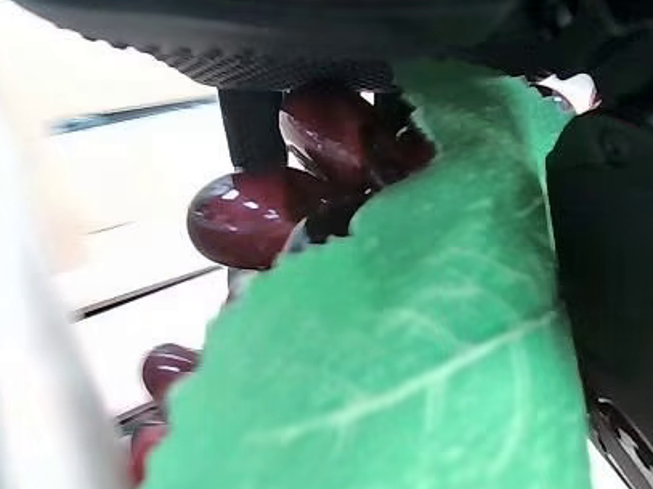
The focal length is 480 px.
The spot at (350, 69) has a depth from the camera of 7.5 cm.
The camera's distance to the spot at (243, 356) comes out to 6.1 cm.
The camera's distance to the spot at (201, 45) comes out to 6.3 cm.
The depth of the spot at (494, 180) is 6.2 cm.
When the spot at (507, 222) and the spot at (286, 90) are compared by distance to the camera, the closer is the spot at (507, 222).
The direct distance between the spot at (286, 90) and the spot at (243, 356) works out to 5.1 cm.
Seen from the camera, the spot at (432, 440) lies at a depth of 5.4 cm.
